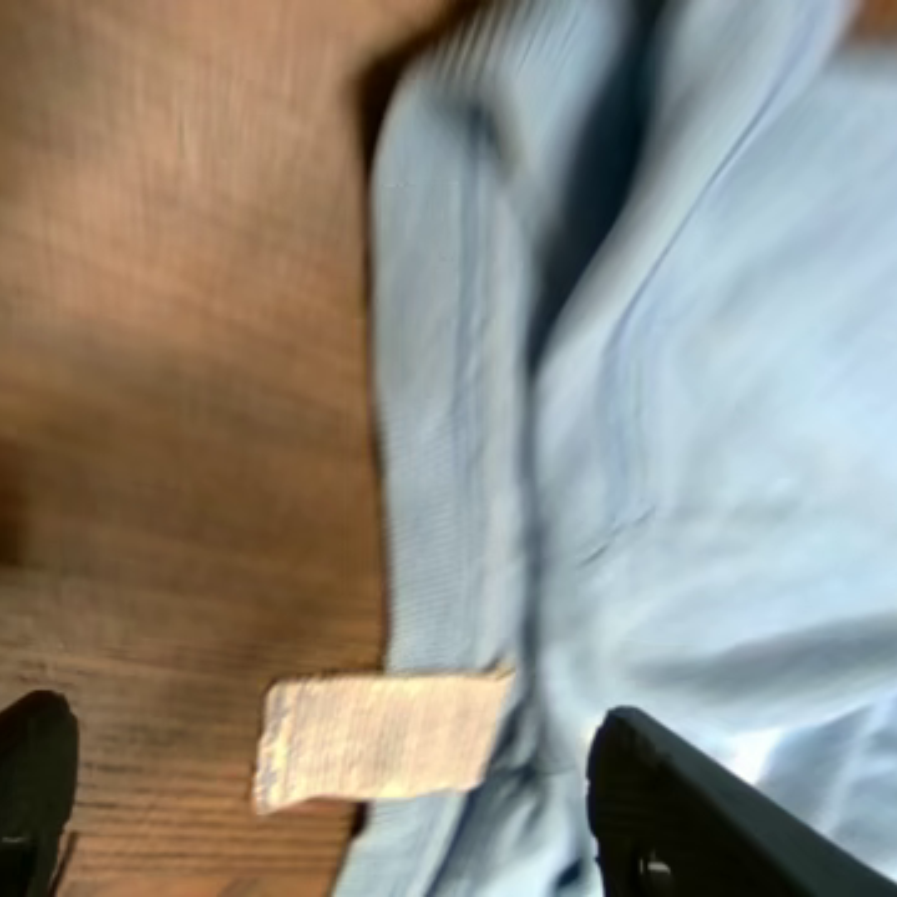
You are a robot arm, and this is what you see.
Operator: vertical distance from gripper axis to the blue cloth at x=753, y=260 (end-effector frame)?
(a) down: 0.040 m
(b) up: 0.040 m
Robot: (b)
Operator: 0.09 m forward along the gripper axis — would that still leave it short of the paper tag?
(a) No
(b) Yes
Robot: (a)
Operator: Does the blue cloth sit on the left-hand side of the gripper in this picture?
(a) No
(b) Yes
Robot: (a)
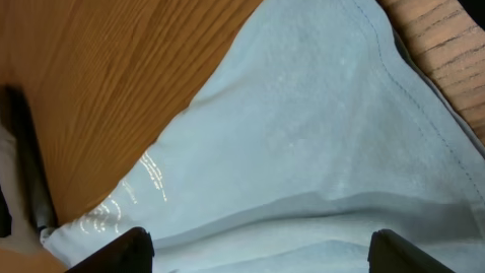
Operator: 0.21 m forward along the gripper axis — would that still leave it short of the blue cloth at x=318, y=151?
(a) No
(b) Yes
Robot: (a)
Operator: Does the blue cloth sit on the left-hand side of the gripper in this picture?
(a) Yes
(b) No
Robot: (b)
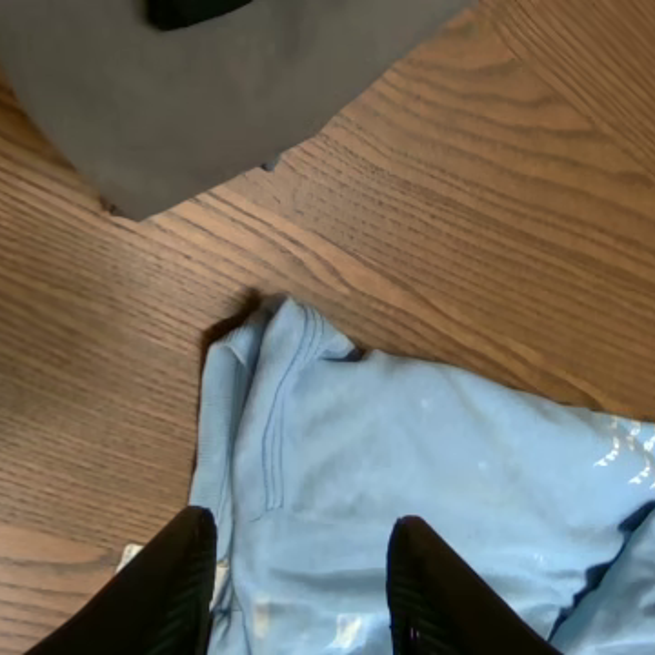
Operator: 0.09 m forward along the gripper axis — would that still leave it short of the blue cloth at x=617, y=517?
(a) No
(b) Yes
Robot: (b)
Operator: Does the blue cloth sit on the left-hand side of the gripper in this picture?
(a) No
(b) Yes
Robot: (a)
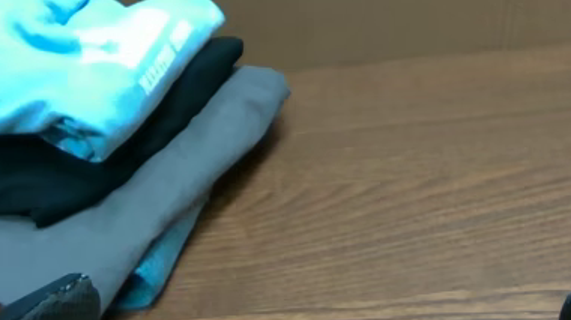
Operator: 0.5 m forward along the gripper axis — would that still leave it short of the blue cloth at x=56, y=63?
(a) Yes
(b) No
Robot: (b)
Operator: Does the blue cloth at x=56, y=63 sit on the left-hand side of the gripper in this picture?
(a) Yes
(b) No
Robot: (a)
